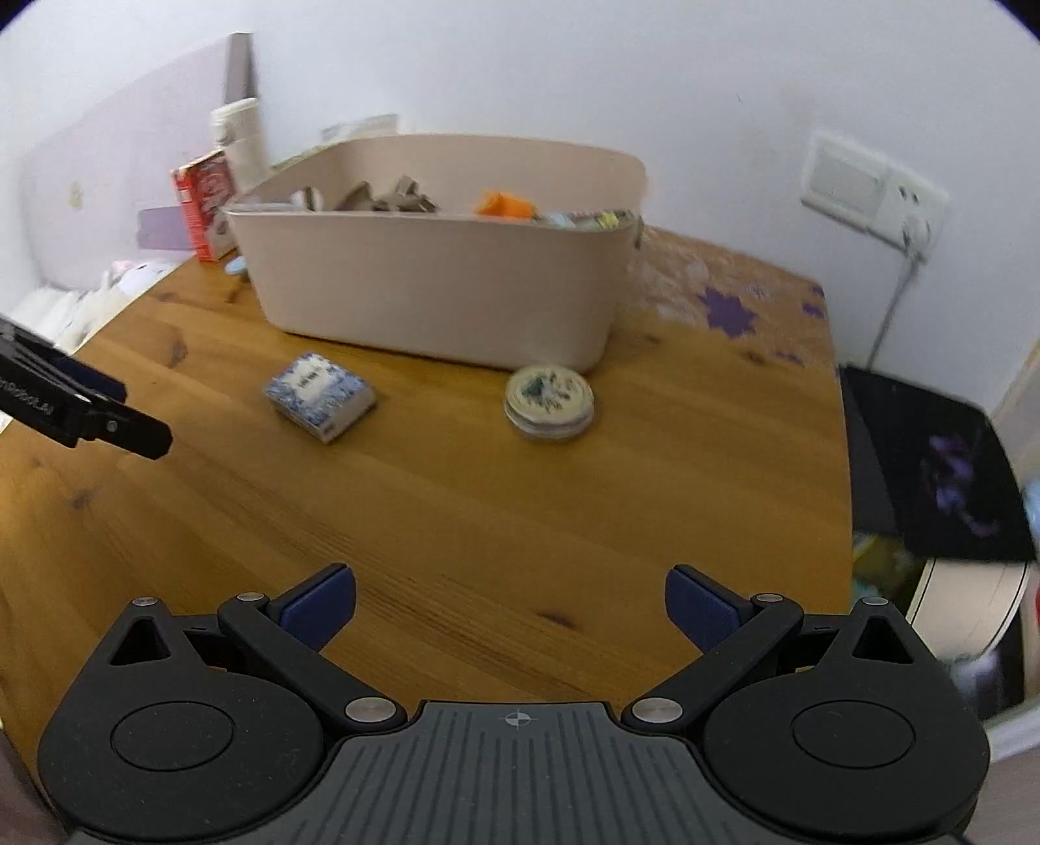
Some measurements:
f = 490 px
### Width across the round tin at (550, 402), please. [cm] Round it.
Around 5cm across.

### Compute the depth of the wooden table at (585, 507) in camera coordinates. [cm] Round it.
Its depth is about 25cm.

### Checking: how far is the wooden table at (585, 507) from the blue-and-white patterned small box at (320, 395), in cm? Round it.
That's roughly 17cm.

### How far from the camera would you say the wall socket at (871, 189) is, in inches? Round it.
I'd say 14in.

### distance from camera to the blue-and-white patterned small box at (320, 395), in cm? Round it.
That's 27cm.

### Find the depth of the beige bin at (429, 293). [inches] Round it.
About 11in.

